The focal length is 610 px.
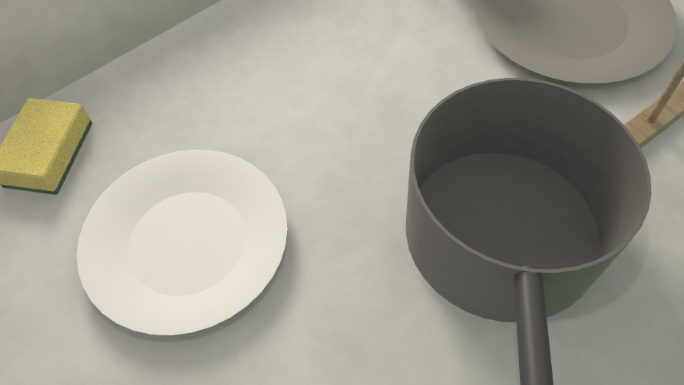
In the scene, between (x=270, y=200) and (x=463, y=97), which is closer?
(x=463, y=97)

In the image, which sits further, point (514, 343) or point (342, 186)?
point (342, 186)

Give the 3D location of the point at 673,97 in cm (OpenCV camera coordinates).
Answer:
(37.4, -10.7, 68.4)

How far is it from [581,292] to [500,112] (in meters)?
0.189

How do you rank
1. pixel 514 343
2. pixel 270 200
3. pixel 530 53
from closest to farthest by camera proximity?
pixel 514 343, pixel 270 200, pixel 530 53

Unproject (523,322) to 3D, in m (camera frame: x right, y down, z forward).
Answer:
(0.131, 0.094, 0.438)

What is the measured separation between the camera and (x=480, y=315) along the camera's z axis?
561 millimetres

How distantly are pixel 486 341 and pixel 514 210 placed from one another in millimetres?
143

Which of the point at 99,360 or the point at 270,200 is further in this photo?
the point at 270,200

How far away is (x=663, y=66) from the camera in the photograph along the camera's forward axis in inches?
28.58

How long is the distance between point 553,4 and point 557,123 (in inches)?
10.31

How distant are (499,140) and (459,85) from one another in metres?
0.109

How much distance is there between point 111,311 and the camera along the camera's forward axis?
1.832 ft

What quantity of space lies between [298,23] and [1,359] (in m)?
0.504

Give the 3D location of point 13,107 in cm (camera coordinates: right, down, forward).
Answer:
(-42.1, -10.9, 77.7)

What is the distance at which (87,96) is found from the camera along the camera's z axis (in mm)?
725

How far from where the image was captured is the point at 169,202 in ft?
2.091

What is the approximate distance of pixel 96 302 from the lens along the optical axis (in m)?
0.562

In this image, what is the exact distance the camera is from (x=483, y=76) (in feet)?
2.380

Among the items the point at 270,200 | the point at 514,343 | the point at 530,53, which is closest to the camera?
the point at 514,343

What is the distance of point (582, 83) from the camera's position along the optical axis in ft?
2.345

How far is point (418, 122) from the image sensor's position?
690 mm

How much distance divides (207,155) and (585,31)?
48.6 centimetres
